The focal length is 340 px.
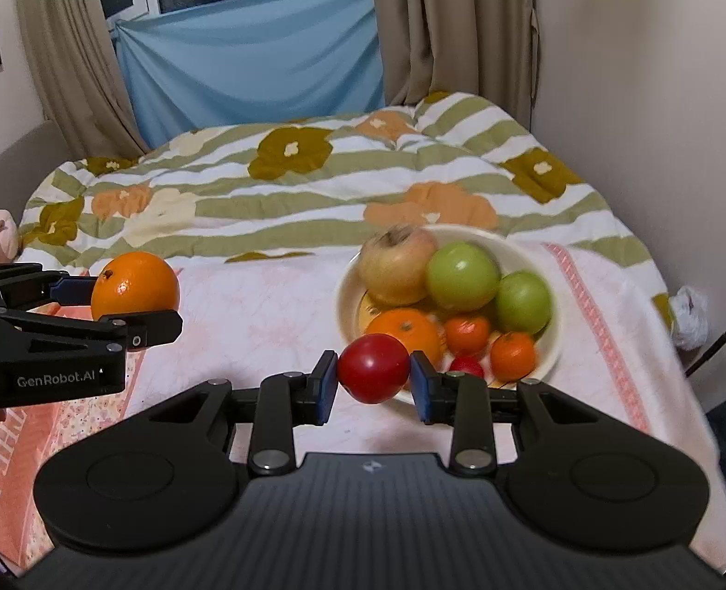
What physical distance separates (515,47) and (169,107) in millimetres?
1491

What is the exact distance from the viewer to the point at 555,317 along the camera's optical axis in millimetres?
255

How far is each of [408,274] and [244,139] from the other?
0.948m

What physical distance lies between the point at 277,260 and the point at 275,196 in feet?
1.518

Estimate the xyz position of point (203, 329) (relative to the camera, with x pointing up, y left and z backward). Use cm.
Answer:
(-3.5, 16.0, -31.9)

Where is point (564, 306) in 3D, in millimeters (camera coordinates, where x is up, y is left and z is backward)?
(-14, -197, -298)

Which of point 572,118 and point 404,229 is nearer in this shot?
point 404,229

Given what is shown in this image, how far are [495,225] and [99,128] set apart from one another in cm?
162.0

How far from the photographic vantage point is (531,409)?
0.076 meters

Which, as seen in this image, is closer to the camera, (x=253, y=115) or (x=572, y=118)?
(x=572, y=118)

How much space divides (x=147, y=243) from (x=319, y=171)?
480 millimetres

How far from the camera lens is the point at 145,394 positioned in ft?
0.881

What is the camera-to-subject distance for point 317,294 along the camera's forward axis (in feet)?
1.107

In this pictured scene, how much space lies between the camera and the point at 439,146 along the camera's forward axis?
81.5cm

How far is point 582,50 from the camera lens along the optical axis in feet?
2.389

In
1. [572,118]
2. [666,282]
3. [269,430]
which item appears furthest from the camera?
[572,118]

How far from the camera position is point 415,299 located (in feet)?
0.944

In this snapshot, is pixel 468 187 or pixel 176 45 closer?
pixel 468 187

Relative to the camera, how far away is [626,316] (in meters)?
0.269

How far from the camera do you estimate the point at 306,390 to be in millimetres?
102

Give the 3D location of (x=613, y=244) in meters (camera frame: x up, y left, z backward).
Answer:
(0.092, -0.488, -0.539)

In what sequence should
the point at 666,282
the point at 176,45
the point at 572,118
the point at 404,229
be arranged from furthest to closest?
1. the point at 176,45
2. the point at 572,118
3. the point at 666,282
4. the point at 404,229

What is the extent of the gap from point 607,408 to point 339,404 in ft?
0.729
